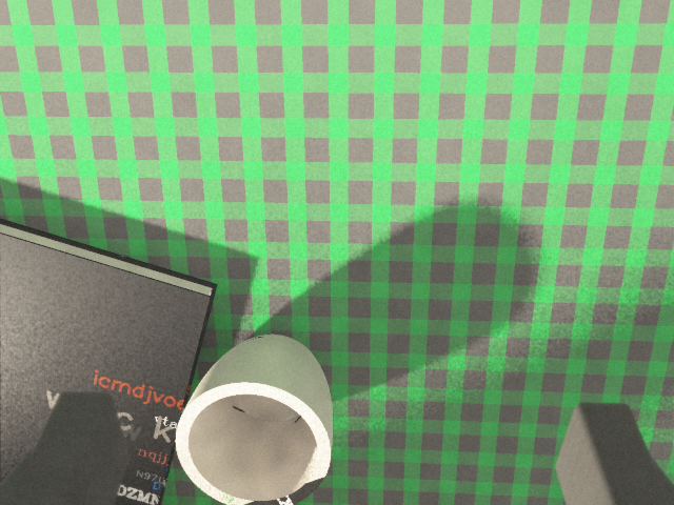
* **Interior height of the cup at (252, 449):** 4 centimetres
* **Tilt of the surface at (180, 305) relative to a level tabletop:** 0 deg
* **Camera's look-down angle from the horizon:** 68 deg
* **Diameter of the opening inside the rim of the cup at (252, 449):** 5 centimetres
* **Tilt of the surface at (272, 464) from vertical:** 5 deg
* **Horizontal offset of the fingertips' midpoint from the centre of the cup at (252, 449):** 11 centimetres
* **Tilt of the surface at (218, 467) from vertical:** 2 deg
